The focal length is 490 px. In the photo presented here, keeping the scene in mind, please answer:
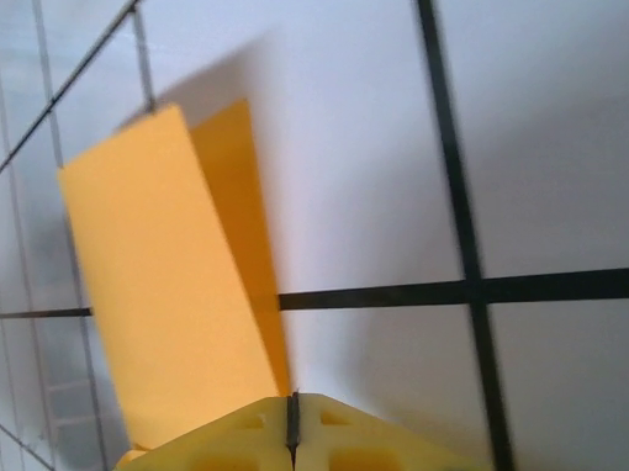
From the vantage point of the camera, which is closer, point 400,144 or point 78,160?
point 400,144

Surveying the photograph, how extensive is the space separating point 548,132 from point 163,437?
13.7 centimetres

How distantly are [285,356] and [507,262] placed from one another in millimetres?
60

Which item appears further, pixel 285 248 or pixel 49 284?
pixel 49 284

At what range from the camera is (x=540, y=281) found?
0.073 metres

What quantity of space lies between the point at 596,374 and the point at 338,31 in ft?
0.241

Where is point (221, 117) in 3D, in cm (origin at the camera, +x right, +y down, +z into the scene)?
(-2.4, -3.0, 12.5)

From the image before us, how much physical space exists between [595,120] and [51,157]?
0.778 ft

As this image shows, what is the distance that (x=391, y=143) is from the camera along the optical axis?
0.294 feet

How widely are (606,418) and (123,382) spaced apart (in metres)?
0.144

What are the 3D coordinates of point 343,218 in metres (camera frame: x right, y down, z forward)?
(0.006, -0.003, 0.100)

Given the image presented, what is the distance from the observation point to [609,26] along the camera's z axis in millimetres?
64

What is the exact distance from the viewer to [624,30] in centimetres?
6.3

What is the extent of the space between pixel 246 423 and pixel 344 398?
3.2 centimetres

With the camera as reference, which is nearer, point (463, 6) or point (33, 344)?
point (463, 6)

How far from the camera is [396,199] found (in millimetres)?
90

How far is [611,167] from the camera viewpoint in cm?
6.6

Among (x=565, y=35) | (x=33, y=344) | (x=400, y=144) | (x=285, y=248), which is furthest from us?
(x=33, y=344)

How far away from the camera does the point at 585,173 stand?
0.068 m

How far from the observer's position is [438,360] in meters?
0.087

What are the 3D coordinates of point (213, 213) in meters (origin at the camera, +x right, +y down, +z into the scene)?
(-0.023, -0.005, 0.112)

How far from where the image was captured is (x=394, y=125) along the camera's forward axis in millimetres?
89

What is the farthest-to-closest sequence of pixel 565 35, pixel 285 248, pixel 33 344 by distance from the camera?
pixel 33 344 > pixel 285 248 > pixel 565 35
